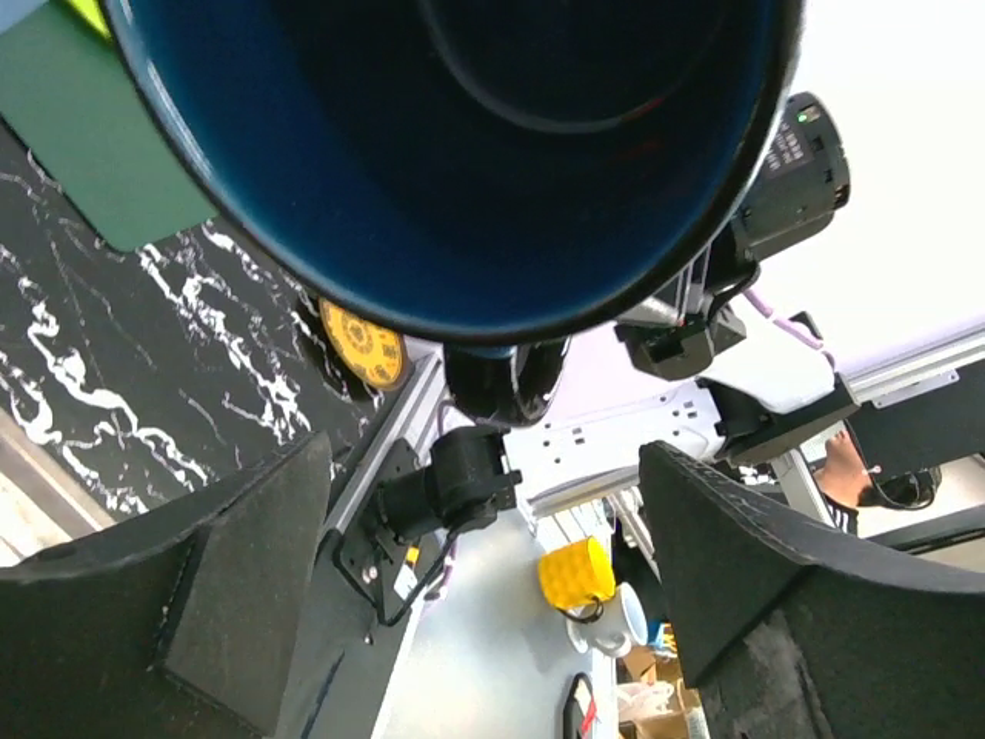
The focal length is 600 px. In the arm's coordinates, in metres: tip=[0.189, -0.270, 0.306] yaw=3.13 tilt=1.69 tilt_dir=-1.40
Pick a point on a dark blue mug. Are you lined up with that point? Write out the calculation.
Dark blue mug: pixel (473, 170)
Where the gripper would land if it went straight down: left of the image
Gap right in the image ≈ -0.059 m, after correcting for the viewing angle (in raw pixels, the point is right of the landing spot)
Gap up in the image ≈ 0.003 m
Image right, in the arm's axes = (cos(yaw), sin(yaw)) = (cos(3.13), sin(3.13)) = (-1.000, 0.012)
Image up, in the arm's axes = (-sin(yaw), cos(yaw)) = (-0.012, -1.000)
Move = gap right * image right + gap up * image up = -0.059 * (-1.000, 0.012) + 0.003 * (-0.012, -1.000) = (0.059, -0.004) m
New position = tip + move = (0.189, -0.270) + (0.059, -0.004) = (0.248, -0.274) m
Distance to move = sqrt(0.059^2 + (-0.004)^2) = 0.059 m
Lined up (within 0.02 m)? 0.059 >= 0.02, so no
